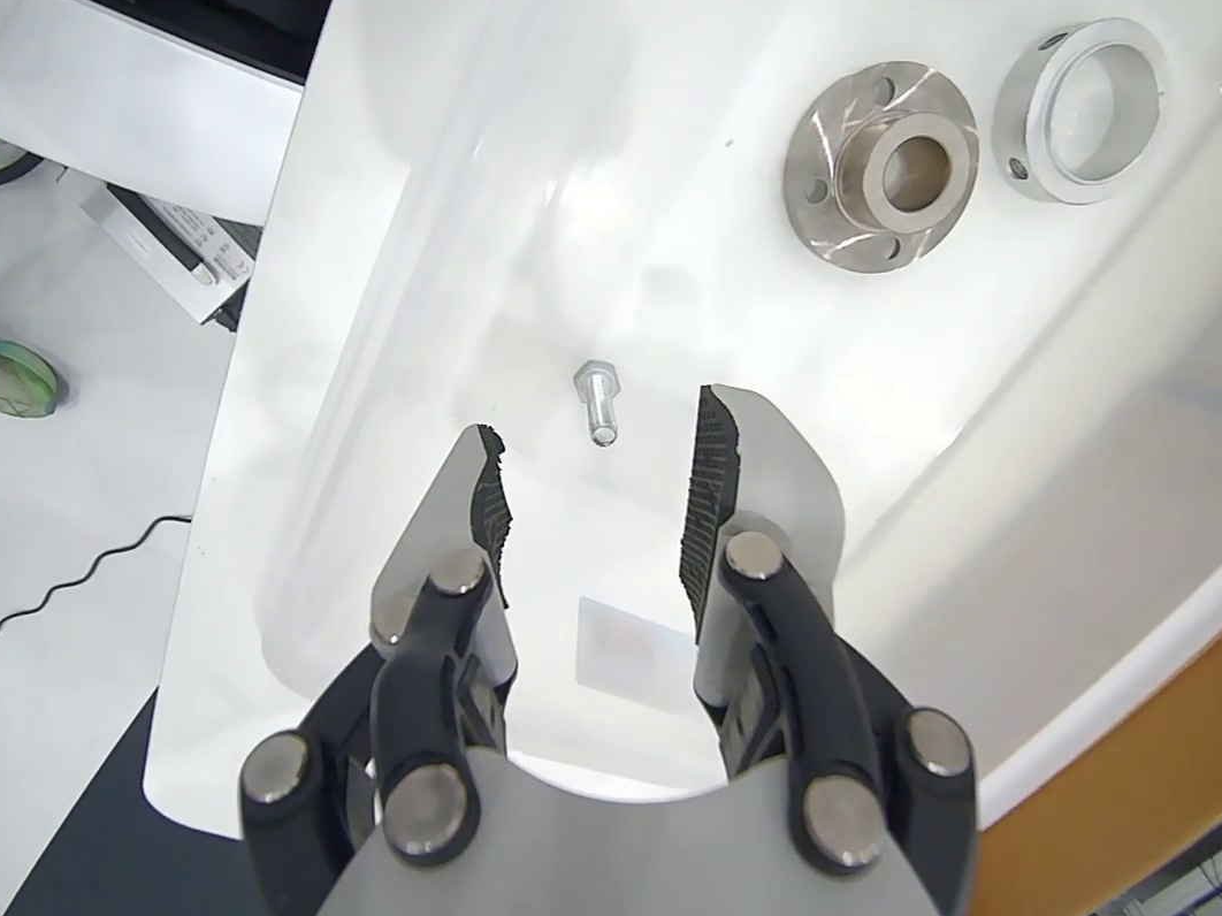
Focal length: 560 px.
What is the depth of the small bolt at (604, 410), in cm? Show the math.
Physical span ≈ 2.7 cm
Opposite edges: (590, 361), (614, 441)
Span in the image = √((614 − 590)² + (441 − 361)²) = 84 px
Depth = focal length × physical span ÷ span in the image = 560 × 2.7 ÷ 84 = 18.0 cm
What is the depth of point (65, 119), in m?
0.424
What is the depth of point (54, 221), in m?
0.725
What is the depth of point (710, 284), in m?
0.175
